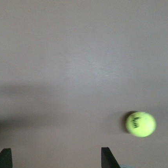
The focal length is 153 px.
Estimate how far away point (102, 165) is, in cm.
14.3
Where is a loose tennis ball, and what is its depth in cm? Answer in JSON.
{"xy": [140, 124], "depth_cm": 38.7}
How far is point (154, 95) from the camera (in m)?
0.442
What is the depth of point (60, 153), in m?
0.433
